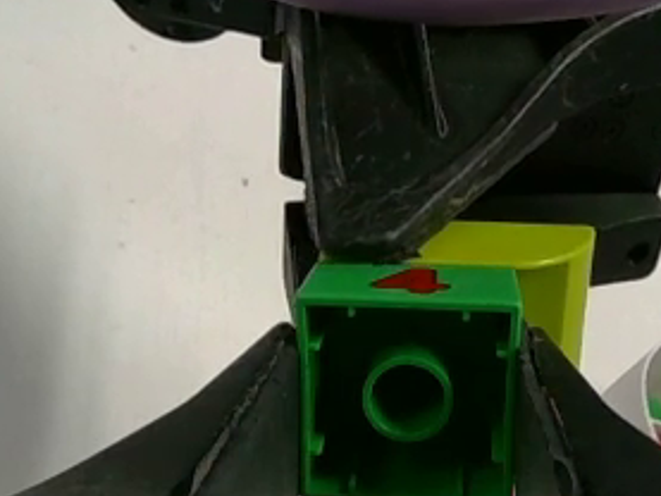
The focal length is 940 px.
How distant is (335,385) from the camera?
0.448ft

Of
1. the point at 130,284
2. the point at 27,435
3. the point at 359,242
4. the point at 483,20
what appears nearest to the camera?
the point at 359,242

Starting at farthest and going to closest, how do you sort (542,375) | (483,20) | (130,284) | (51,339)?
(130,284) > (51,339) > (483,20) > (542,375)

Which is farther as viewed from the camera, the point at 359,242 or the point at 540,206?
the point at 540,206

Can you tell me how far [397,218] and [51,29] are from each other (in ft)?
1.652

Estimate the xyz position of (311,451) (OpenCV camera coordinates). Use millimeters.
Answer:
(-2, 29, 135)

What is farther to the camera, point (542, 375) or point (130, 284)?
point (130, 284)

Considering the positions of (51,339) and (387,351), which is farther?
(51,339)

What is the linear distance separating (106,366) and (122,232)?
0.287 feet

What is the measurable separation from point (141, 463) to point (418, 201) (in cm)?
7.5

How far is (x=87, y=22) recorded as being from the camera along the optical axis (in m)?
0.625

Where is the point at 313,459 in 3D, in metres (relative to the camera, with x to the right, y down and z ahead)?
(-0.002, 0.030, 0.136)

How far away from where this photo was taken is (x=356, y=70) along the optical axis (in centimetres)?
17.8

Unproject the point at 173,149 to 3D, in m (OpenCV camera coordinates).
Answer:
(-0.093, -0.060, 0.581)

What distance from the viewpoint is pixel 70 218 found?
511 mm

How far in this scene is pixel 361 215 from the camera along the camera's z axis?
150 millimetres

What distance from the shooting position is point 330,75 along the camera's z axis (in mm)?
175

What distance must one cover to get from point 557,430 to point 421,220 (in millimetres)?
60

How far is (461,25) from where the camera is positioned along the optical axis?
191 millimetres

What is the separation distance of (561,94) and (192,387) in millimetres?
329

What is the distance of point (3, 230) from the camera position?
19.14 inches

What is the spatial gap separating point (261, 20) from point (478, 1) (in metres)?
0.129

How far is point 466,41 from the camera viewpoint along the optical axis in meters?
0.189
